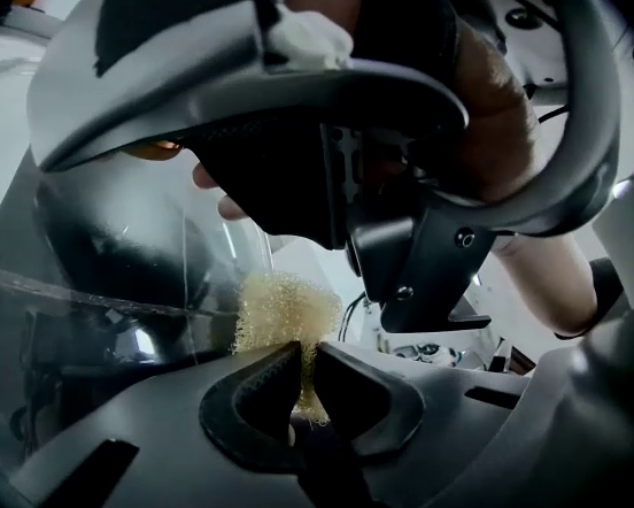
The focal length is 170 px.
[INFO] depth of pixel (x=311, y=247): 42.4 inches
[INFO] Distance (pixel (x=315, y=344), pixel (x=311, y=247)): 39.4 inches
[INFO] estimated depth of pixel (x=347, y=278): 57.6 inches
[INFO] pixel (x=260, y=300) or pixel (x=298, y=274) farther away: pixel (x=298, y=274)
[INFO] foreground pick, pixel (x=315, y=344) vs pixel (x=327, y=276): pixel (x=315, y=344)
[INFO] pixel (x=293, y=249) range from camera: 44.2 inches
